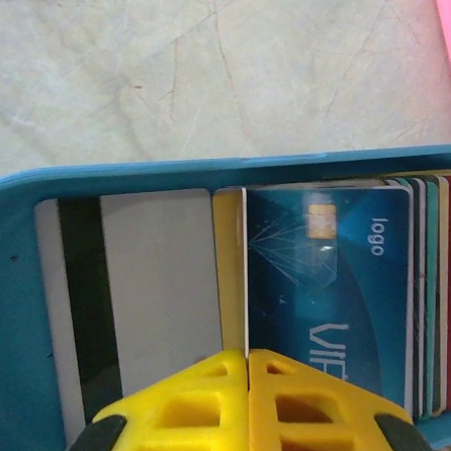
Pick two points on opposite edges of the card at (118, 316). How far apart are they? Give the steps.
Physical size: about 5.3 cm
Edge pixels: (50, 322), (217, 309)
Apparent size = sqrt((217 - 50)^2 + (322 - 309)^2) = 168 px
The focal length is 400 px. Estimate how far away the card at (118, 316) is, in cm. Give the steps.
Distance = focal length * physical size / apparent size = 400 * 5.3 / 168 = 12.6 cm
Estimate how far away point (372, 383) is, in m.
0.127
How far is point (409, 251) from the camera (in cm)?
12.4
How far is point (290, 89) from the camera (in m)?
0.152
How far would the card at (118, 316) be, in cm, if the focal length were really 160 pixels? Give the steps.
Distance = focal length * physical size / apparent size = 160 * 5.3 / 168 = 5.0 cm
